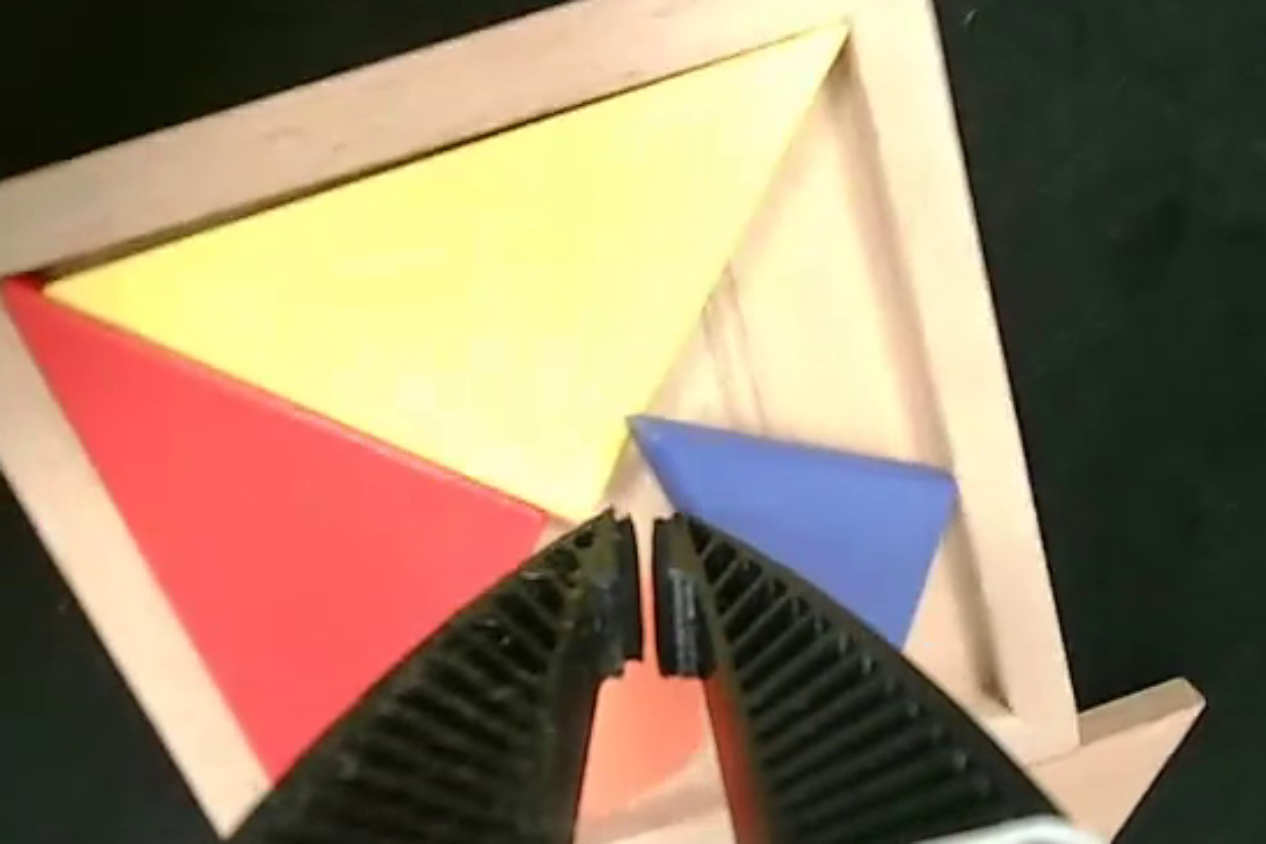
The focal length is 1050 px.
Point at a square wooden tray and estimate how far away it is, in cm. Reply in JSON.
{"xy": [464, 96], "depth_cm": 12.5}
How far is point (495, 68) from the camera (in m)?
0.124
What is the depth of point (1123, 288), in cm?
15.0
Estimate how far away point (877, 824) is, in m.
0.086
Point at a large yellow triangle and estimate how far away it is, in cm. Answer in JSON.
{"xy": [464, 281], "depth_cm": 13.1}
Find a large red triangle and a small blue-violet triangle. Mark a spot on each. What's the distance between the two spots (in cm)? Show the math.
Large red triangle: pixel (256, 536), depth ≈ 13.8 cm
Small blue-violet triangle: pixel (821, 525), depth ≈ 14.4 cm
Difference across the image ≈ 7.4 cm
Depth difference = 14.4 - 13.8 = 0.6 cm
Straight-line distance = √(difference across the image² + depth difference²) = √(7.4² + 0.6²) = 7.4 cm
